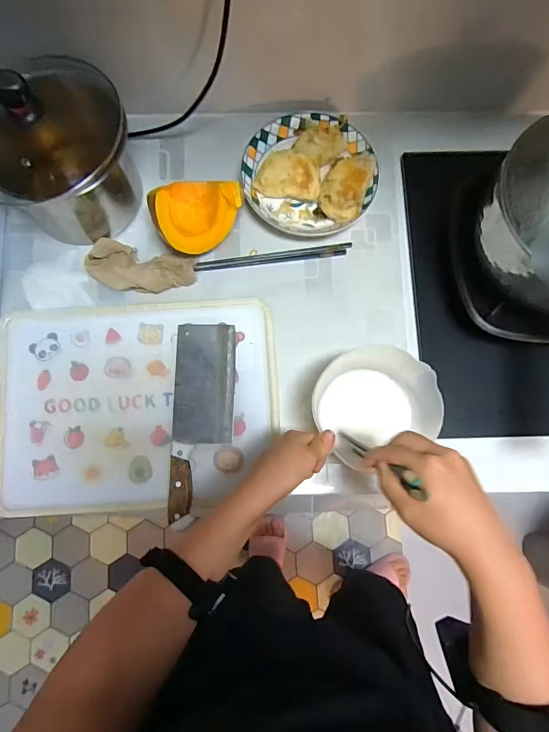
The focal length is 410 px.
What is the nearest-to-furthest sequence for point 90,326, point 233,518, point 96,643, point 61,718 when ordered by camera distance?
point 61,718 → point 96,643 → point 233,518 → point 90,326

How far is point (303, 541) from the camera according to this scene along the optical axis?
3.971 feet

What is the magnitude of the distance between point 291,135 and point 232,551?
61.0 cm

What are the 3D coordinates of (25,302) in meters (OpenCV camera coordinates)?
(-0.363, -0.089, 0.597)

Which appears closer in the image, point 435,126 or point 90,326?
point 90,326

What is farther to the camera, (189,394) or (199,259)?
(199,259)

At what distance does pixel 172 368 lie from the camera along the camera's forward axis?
22.32 inches

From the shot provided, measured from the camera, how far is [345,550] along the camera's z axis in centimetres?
121.6

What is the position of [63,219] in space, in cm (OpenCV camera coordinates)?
(-29.5, -20.0, 58.3)

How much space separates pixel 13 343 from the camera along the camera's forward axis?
0.56 metres

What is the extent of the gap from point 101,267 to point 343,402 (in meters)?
0.39

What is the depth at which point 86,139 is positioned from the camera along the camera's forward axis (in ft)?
1.90

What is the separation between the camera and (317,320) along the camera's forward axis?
614 millimetres

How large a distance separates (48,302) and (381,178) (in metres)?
0.54

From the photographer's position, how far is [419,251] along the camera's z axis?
0.64 metres

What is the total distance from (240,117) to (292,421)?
489 millimetres

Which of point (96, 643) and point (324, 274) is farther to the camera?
point (324, 274)

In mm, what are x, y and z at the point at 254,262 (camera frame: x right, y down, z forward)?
(-33, -150, 630)

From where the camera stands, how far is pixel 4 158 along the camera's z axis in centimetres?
56.2

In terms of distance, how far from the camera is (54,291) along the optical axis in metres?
0.61

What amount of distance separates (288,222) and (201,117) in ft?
0.76

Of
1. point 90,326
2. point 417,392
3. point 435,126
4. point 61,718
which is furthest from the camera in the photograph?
point 435,126

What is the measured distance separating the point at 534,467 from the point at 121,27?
1.38 m
